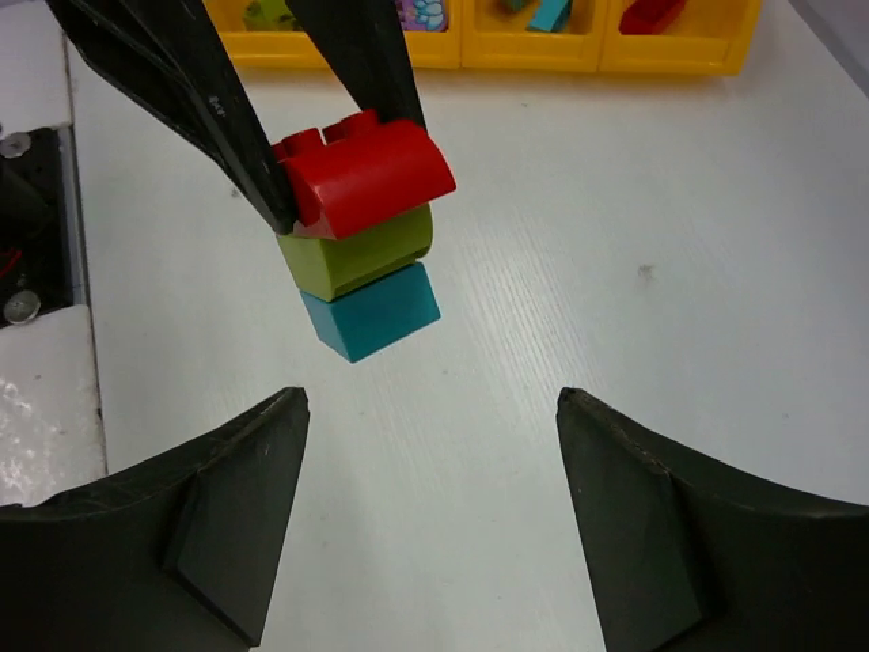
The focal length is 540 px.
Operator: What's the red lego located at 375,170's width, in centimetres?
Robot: 3 cm
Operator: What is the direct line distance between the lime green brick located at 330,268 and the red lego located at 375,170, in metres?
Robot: 0.03 m
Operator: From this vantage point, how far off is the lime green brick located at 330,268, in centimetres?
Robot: 13 cm
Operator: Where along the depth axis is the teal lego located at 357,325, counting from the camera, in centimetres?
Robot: 15 cm
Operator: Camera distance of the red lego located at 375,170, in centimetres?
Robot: 12 cm
